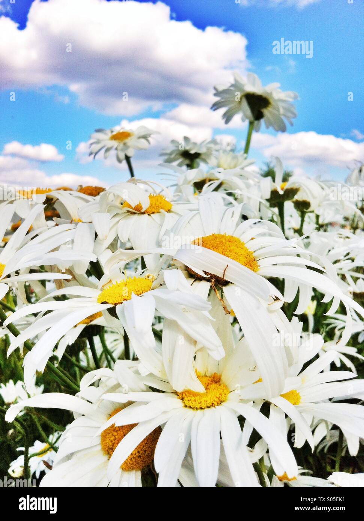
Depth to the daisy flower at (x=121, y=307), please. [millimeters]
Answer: The camera is 284mm from the daisy flower at (x=121, y=307).
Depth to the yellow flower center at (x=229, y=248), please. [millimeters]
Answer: The camera is 306mm from the yellow flower center at (x=229, y=248).
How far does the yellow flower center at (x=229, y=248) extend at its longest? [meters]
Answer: It's about 0.029m long.
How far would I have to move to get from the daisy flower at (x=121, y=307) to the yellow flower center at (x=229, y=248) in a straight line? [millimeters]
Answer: Straight line: 56mm.
